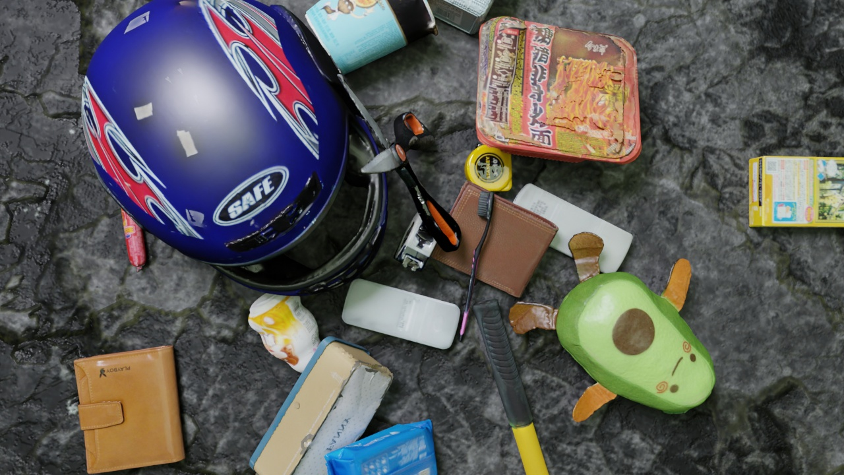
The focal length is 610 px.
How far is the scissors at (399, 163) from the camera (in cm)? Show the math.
Edges: (337, 75), (456, 250)
Actual size parallel to the image plane ≈ 22.0 cm
Size in pixels = √((456 − 337)² + (250 − 75)²) = 212 px
Depth = focal length × actual size / size in pixels = 610 × 22.0 / 212 = 63.3 cm
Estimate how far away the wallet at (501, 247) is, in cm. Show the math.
Edges: (450, 211), (543, 254)
Actual size parallel to the image plane ≈ 12.1 cm
Size in pixels = √((543 − 450)² + (254 − 211)²) = 102 px
Depth = focal length × actual size / size in pixels = 610 × 12.1 / 102 = 72.4 cm
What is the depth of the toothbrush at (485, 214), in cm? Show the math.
Edges: (484, 191), (462, 337)
Actual size parallel to the image plane ≈ 17.1 cm
Size in pixels = √((484 − 462)² + (337 − 191)²) = 148 px
Depth = focal length × actual size / size in pixels = 610 × 17.1 / 148 = 70.5 cm
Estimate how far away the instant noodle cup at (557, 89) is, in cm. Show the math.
Edges: (477, 89), (638, 89)
Actual size parallel to the image plane ≈ 18.3 cm
Size in pixels = 638 − 477 = 161 px
Depth = focal length × actual size / size in pixels = 610 × 18.3 / 161 = 69.3 cm
